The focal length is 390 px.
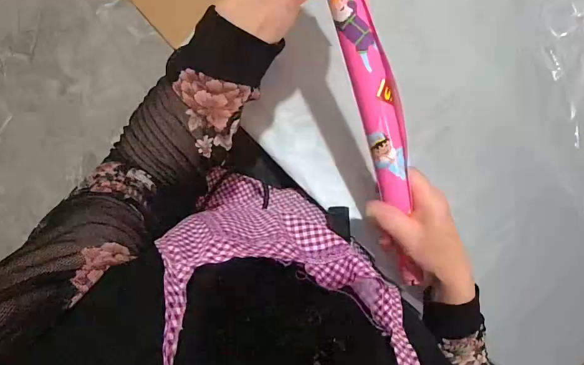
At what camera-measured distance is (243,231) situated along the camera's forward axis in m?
0.285

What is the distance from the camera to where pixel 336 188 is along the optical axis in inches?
17.53

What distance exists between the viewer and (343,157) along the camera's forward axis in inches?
17.43

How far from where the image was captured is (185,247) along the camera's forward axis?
24.6 centimetres

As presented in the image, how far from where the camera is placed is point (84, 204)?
0.236 m

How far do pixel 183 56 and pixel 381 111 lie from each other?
0.546ft

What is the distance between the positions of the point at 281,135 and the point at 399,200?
0.161m

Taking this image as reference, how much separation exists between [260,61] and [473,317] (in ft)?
1.166

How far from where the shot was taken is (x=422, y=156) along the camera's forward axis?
454mm

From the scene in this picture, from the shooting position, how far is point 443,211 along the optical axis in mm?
355

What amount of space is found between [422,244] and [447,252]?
0.029m

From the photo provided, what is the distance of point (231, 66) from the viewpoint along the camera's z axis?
277 mm

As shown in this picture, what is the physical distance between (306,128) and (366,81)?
15.3 centimetres

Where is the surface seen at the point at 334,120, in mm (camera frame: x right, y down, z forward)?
(49, -70, 433)

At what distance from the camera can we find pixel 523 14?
398 mm

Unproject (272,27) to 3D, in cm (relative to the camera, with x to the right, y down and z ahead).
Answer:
(-1.6, -11.4, 26.9)

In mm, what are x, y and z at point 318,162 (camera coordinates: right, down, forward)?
(31, -23, 443)
